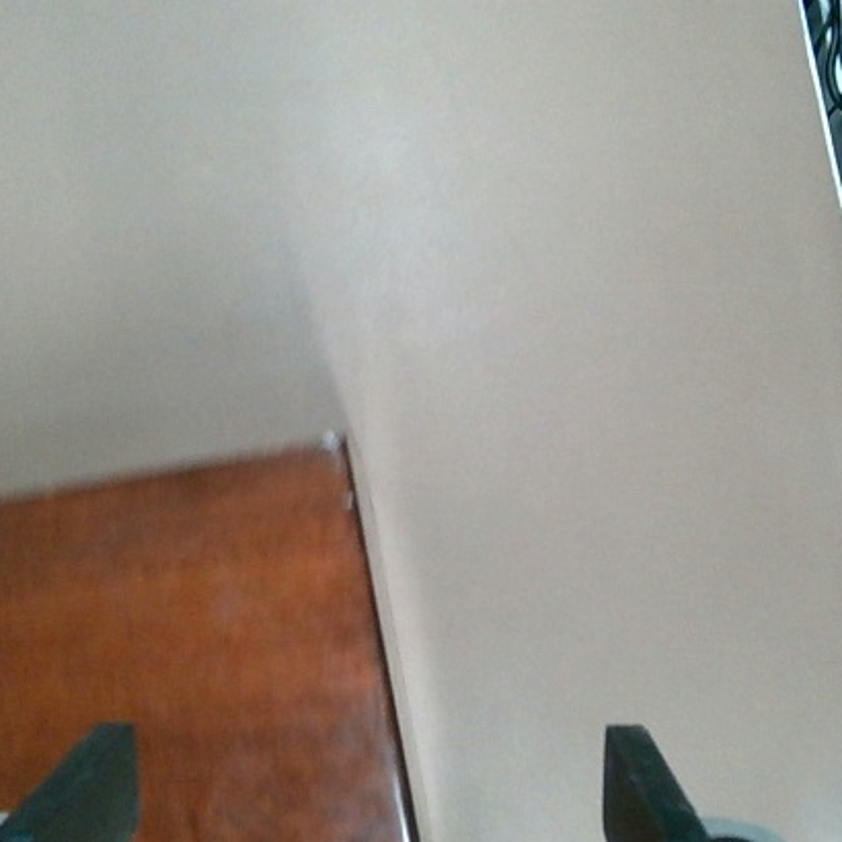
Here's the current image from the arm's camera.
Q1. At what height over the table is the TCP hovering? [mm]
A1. around 136 mm

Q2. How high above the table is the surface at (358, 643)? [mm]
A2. around 0 mm

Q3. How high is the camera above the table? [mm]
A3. around 305 mm

